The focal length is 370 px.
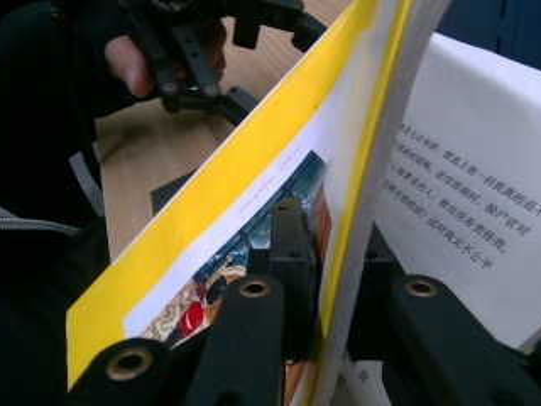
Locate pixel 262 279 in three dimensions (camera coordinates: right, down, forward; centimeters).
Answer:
(-0.1, 1.5, 7.1)

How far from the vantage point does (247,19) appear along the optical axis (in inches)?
9.42

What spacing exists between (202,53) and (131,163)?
16.6cm

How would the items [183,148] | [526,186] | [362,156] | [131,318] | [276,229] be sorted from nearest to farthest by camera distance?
[362,156]
[276,229]
[526,186]
[131,318]
[183,148]

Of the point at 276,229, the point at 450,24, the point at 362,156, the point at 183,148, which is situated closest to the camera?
the point at 362,156

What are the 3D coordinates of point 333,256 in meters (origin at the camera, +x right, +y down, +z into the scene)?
(0.013, 0.011, 0.073)

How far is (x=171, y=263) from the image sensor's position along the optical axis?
17.4cm

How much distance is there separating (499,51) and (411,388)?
0.704 ft

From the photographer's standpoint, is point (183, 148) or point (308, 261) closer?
point (308, 261)

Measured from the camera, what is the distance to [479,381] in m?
0.047

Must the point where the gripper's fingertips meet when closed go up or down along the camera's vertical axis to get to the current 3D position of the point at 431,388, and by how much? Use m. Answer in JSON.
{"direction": "down", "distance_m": 0.020}

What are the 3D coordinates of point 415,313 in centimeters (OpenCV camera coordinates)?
(2.5, 1.9, 6.1)

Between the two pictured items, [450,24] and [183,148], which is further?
[183,148]

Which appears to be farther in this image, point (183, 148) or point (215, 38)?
point (183, 148)

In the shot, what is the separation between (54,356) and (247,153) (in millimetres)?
218

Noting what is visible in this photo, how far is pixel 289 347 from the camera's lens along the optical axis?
7.6 cm

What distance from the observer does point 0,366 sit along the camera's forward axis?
250 mm

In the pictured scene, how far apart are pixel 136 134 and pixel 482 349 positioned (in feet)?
1.222

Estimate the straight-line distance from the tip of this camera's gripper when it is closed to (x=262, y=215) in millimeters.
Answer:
30

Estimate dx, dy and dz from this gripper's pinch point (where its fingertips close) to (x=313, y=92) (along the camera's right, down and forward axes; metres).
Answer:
(0.002, -0.048, 0.024)

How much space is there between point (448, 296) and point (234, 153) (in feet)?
0.413

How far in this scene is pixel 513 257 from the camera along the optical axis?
0.108 m

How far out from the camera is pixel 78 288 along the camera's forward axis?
0.328 meters

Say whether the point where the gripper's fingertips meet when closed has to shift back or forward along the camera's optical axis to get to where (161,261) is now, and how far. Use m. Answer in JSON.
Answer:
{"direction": "forward", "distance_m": 0.067}

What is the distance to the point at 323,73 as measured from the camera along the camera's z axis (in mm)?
136

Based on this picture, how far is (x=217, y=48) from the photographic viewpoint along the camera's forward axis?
0.855 feet

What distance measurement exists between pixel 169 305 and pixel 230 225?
0.045 meters
